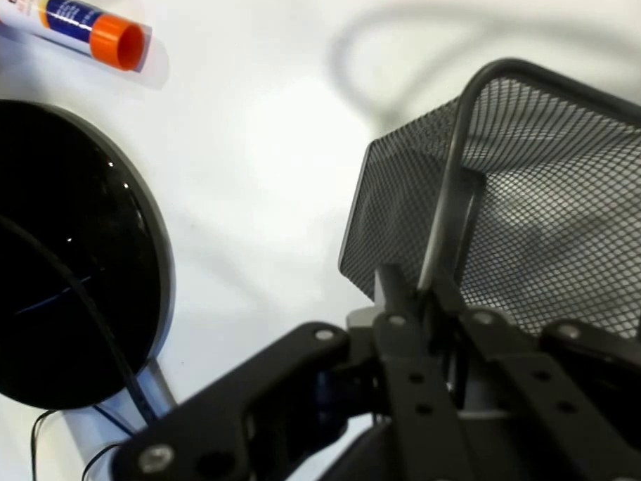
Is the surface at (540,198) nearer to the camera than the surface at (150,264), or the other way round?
Closer: the surface at (540,198)
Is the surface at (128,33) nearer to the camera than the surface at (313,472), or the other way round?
Closer: the surface at (313,472)
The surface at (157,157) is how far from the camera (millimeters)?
It's 316 millimetres away.
